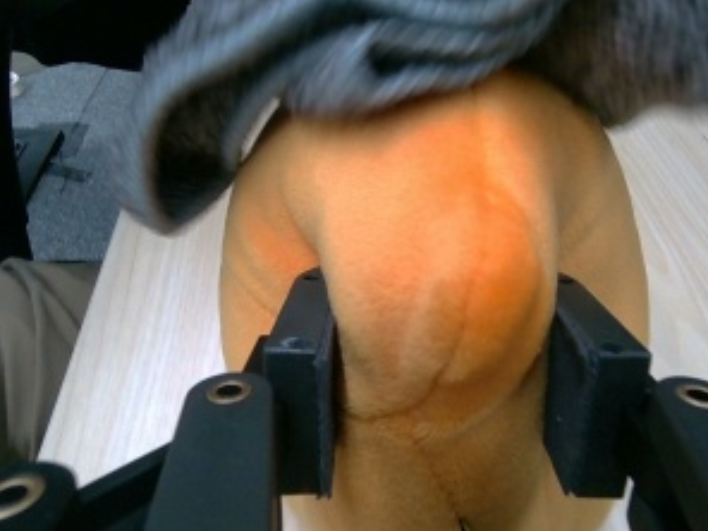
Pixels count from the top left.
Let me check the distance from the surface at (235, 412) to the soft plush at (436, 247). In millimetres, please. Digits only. 35
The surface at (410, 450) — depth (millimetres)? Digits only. 80
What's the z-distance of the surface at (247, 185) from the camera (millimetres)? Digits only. 105
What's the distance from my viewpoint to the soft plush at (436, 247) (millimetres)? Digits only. 74
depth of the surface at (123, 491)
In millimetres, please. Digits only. 63
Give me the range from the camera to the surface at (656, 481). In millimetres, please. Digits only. 65
